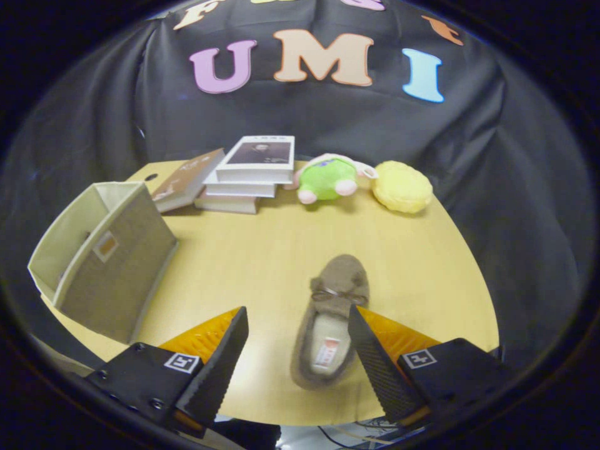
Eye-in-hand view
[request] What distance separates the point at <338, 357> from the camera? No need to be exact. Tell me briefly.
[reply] The z-distance from the camera to the point at <338, 357> is 20 centimetres.
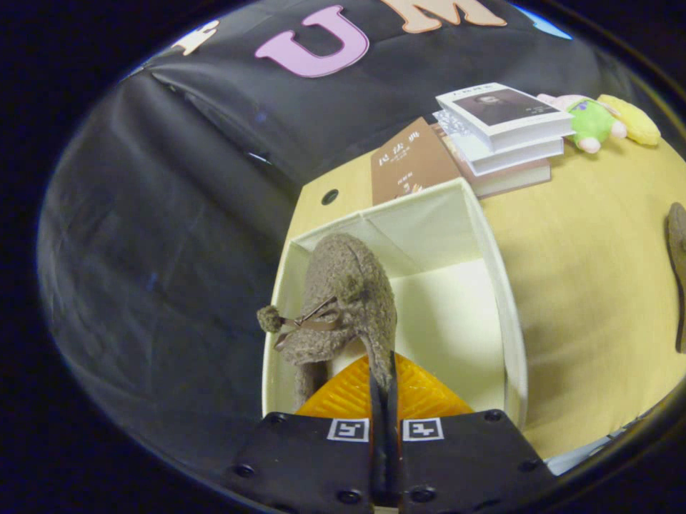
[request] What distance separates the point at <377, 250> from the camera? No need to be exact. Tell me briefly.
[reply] The z-distance from the camera to the point at <377, 250> is 25 centimetres.
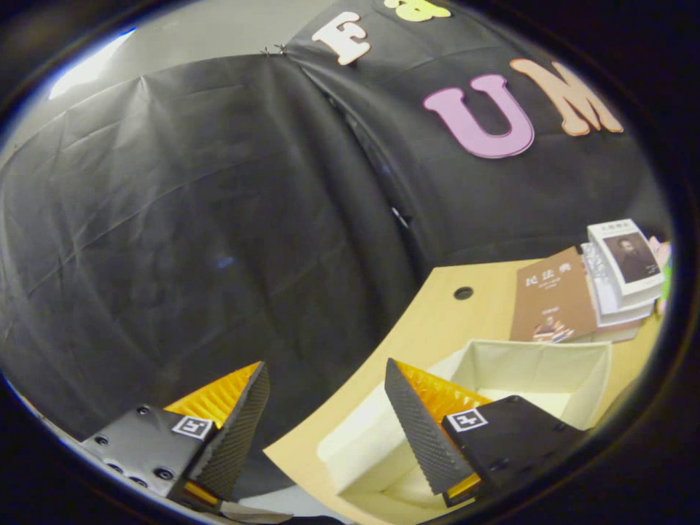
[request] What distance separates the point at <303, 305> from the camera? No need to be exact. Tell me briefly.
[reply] The z-distance from the camera to the point at <303, 305> is 64 centimetres.
